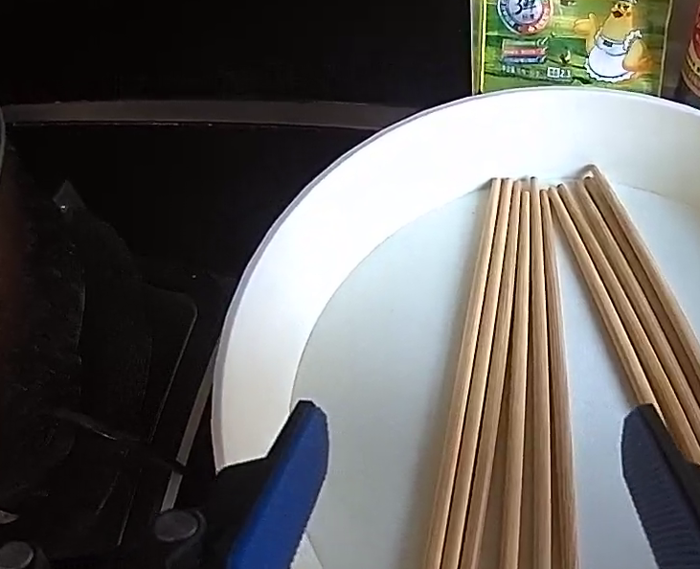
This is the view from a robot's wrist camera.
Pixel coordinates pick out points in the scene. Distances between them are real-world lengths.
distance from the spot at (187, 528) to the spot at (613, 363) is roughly 213mm
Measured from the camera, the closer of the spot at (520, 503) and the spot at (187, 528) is the spot at (187, 528).
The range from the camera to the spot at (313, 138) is 386mm.
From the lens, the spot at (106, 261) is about 296mm away.
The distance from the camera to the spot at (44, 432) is 231mm.
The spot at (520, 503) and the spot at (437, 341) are 83mm apart.
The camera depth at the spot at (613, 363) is 240mm.
